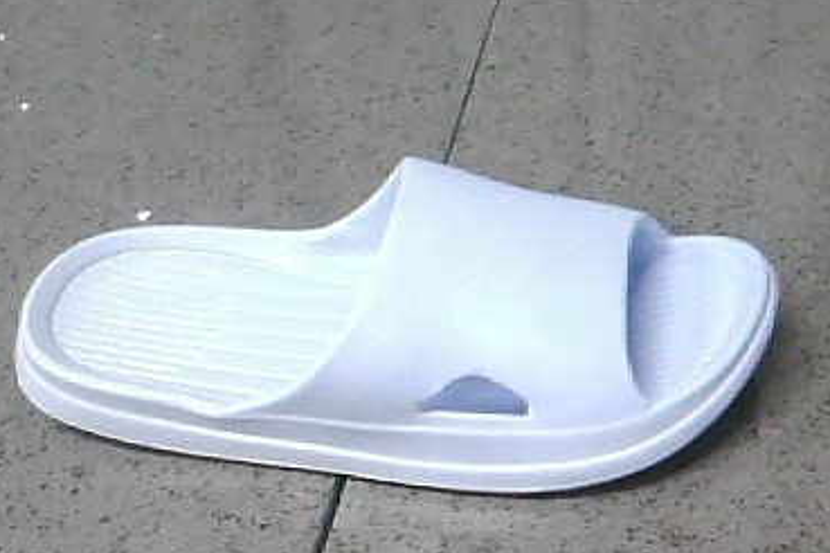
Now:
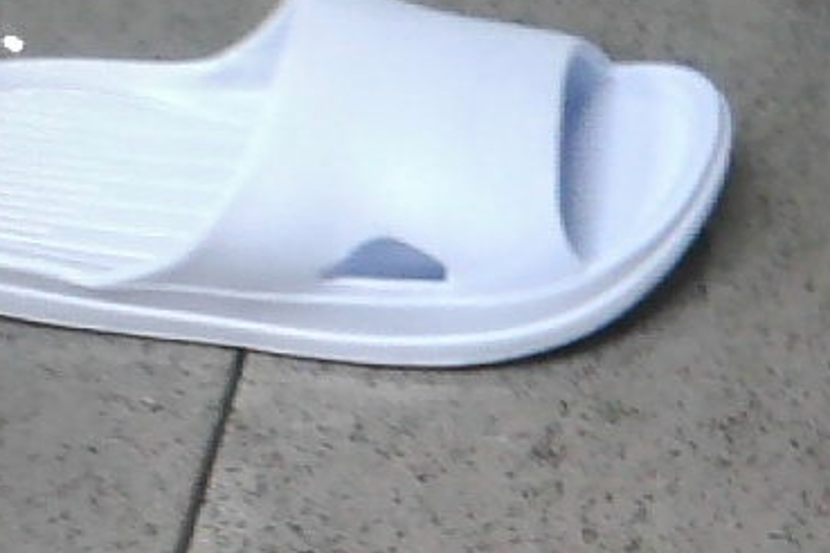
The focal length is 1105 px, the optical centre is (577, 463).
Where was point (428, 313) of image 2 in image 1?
[509, 443]
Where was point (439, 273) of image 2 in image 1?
[521, 408]
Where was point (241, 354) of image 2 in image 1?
[341, 480]
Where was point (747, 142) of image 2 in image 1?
[791, 306]
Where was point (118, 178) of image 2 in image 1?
[240, 326]
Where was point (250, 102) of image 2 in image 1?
[357, 264]
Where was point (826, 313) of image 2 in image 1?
out of view
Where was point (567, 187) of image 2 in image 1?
[636, 338]
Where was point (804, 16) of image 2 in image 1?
out of view
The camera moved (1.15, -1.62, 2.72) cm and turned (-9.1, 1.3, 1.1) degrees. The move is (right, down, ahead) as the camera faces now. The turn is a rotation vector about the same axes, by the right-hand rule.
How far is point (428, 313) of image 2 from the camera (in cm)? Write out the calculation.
Same point in image 1: (509, 443)
Lens distortion: small
Corrected for the turn = (509, 443) rotated by (9.1, -1.3, -1.1) degrees = (480, 267)
Parallax in x = 480 - 428 = 52 px
Pixels from centre = 480 - 577 = -97 px
Depth = (focal length * move right - pixels from centre * move ahead) / parallax = (1105 * 1.15 - (-97) * 2.72) / 52 = (1270.75 - (-263.84)) / 52 = 1534.59 / 52 = 29.5 cm
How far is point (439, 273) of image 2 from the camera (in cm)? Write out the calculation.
Same point in image 1: (521, 408)
Lens distortion: small
Corrected for the turn = (521, 408) rotated by (9.1, -1.3, -1.1) degrees = (492, 230)
Parallax in x = 492 - 439 = 53 px
Pixels from centre = 492 - 577 = -85 px
Depth = (focal length * move right - pixels from centre * move ahead) / parallax = (1105 * 1.15 - (-85) * 2.72) / 53 = (1270.75 - (-231.2)) / 53 = 1501.95 / 53 = 28.3 cm
